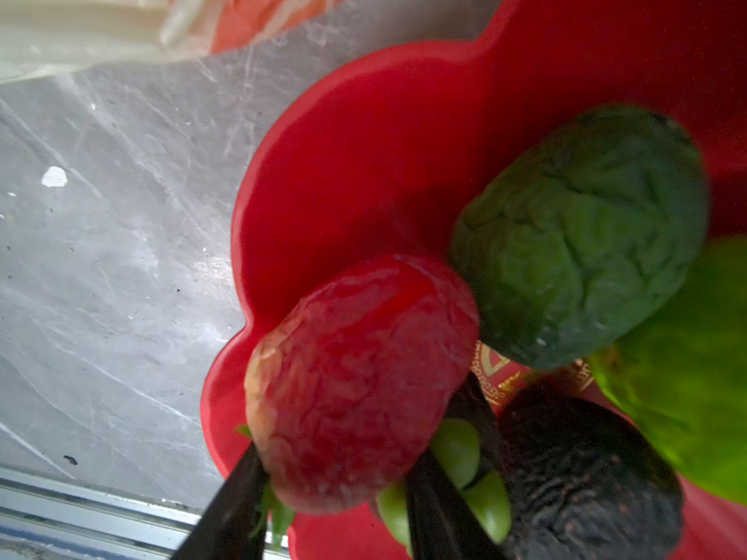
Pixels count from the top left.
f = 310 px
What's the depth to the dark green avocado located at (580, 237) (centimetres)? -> 7.5 centimetres
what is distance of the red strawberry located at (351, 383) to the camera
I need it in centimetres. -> 6.9 centimetres
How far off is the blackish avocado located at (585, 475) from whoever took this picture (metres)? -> 0.104 metres
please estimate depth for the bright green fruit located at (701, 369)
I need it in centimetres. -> 8.2 centimetres
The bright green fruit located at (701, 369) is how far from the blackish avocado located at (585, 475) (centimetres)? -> 4.7 centimetres
